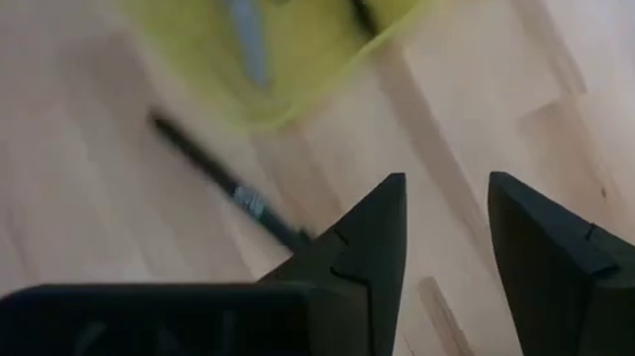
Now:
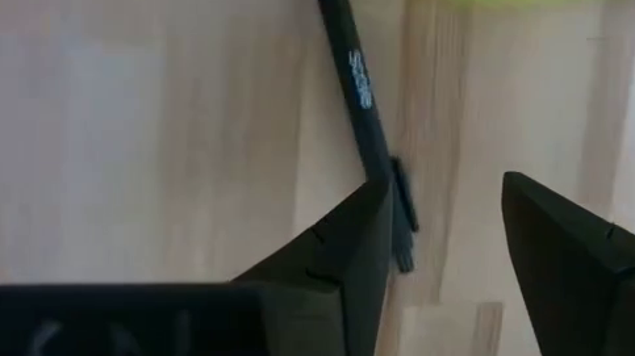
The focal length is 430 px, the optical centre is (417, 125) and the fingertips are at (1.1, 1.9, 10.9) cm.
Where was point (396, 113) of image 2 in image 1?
[287, 208]
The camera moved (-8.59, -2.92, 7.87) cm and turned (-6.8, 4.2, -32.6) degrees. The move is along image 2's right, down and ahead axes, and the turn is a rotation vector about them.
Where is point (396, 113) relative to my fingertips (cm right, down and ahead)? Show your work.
Same point in image 1: (287, 208)
Lens distortion: small
Without the rotation = (287, 208) rotated by (6.8, -4.2, 32.6) degrees = (243, 67)
Shift in x = 243 - 396 = -153 px
Pixels from centre = 243 - 417 = -174 px
Depth = (focal length × move right - pixels from centre × move ahead) / shift = (430 × (-8.59) - (-174) × 7.87) / (-153) = (-3693.7 - (-1369.38)) / (-153) = -2324.32 / (-153) = 15.2 cm
Right of the camera = (x - centre x) × depth / focal length = (396 - 417) × 15.2 / 430 = -0.7 cm
Down from the camera = (y - centre y) × depth / focal length = (113 - 125) × 15.2 / 430 = -0.4 cm
Offset = (right, down, depth) - fingertips = (-0.7, -0.4, 15.2) - (1.1, 1.9, 10.9) = (-1.8, -2.3, 4.3) cm
Between the fingers? no
